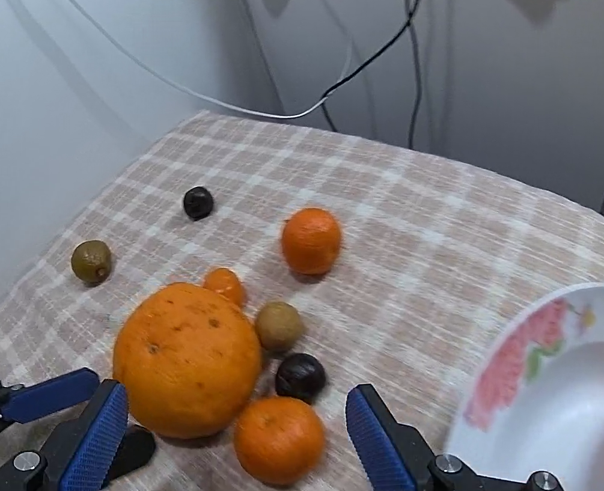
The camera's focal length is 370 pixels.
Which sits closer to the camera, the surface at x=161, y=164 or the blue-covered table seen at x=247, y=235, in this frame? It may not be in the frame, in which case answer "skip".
skip
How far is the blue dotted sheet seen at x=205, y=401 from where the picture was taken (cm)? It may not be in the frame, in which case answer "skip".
skip
Guess how far the dark fruit seen at x=299, y=375 is from the lens. Give it in cm. It may not be in the frame, in which case answer "skip".
Close to 15.9 centimeters.
closer to camera: the surface at x=126, y=252 or the surface at x=351, y=366?
The surface at x=351, y=366 is closer to the camera.
Would you say the flowered plate is behind the surface at x=390, y=64, depth-wise, from the camera's view? Write 1 for yes and 0 for no. It may not be in the frame, in which case answer "skip".
0
How far back from the lens is the surface at x=391, y=255 (cm)?
Close to 21.7 centimeters.
